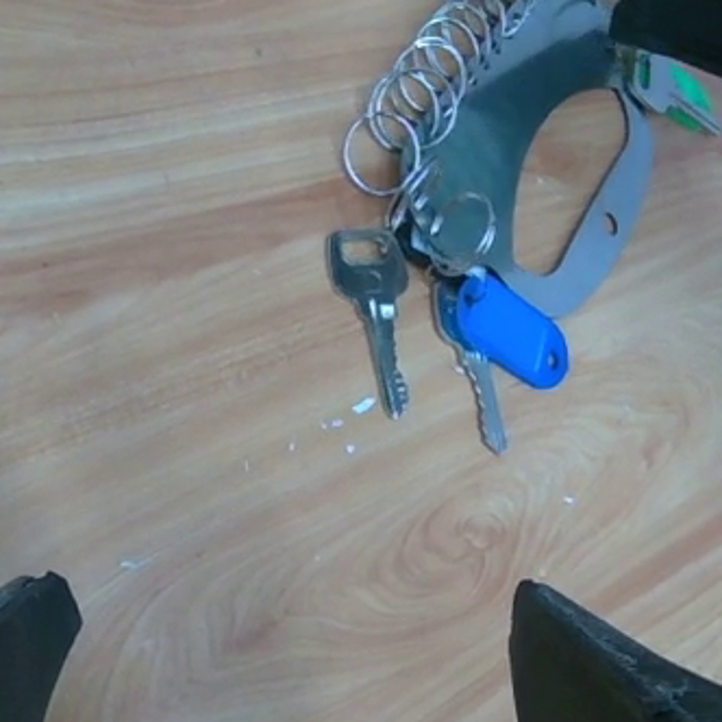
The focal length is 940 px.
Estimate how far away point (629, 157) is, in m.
0.338
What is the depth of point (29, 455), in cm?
20.1
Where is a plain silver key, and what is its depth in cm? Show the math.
Position in the image: (470, 359)
Endpoints: (438, 281), (504, 449)
Size in the image = √((504 − 438)² + (449 − 281)²) = 180 px
True size ≈ 5.3 cm
Depth = focal length × true size / size in the image = 940 × 5.3 / 180 = 27.7 cm
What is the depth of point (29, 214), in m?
0.211
